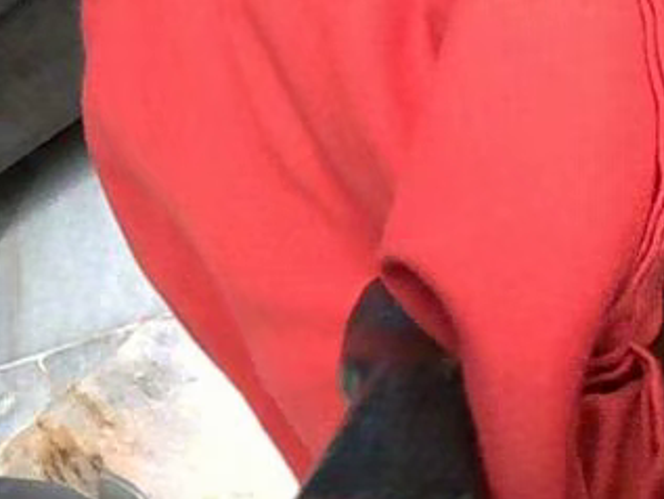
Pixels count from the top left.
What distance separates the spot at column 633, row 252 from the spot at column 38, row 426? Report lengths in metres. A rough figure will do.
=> ~0.78 m
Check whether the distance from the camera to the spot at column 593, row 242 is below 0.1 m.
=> yes
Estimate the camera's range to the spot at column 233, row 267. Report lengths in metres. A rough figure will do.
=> ~0.15 m
